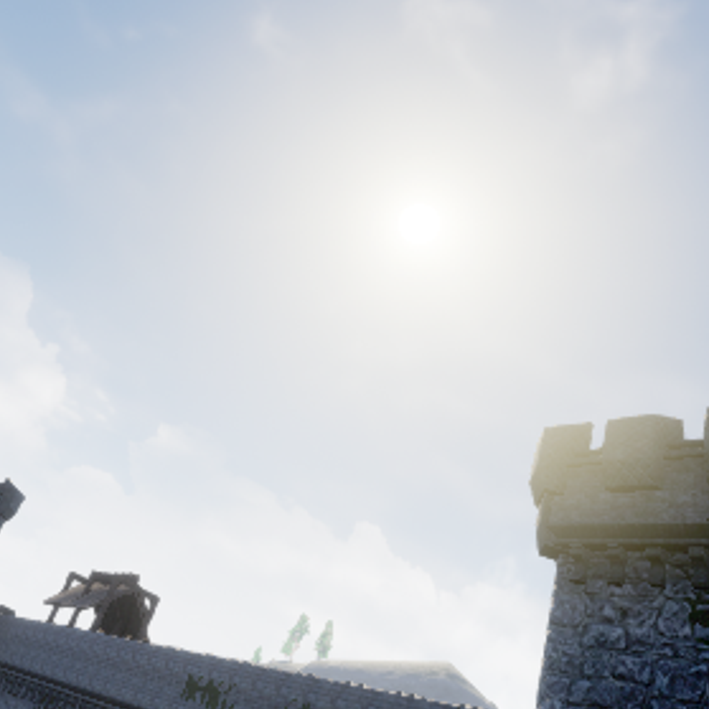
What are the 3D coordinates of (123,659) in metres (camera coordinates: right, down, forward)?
(-11.17, 14.01, 39.35)

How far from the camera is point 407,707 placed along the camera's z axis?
26.8 meters

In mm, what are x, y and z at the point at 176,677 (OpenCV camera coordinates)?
(-7803, 13312, 35714)

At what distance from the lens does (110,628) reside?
50.1 m

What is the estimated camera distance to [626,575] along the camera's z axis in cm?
2097

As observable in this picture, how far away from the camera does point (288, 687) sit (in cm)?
3078

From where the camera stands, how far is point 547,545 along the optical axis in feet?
73.5

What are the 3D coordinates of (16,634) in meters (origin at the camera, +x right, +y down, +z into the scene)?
(-20.48, 16.33, 49.00)

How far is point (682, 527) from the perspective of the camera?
20076 millimetres

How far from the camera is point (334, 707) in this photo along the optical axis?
28.8 m

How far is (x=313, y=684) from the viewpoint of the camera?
2998 centimetres

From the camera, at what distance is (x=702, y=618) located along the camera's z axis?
1926 cm

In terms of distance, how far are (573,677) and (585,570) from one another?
8.15 feet
